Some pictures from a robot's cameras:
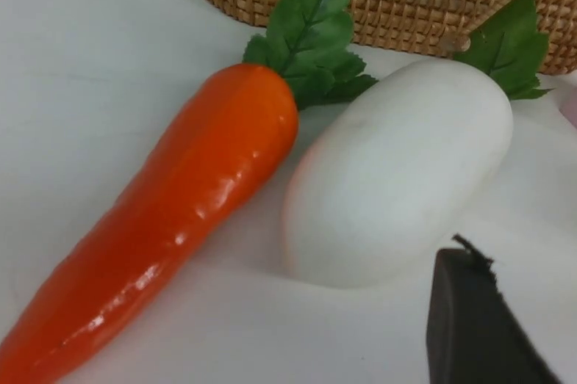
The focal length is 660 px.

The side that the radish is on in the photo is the right.
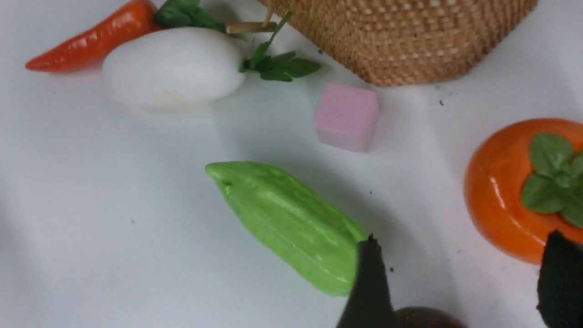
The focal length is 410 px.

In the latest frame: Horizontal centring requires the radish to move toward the right.
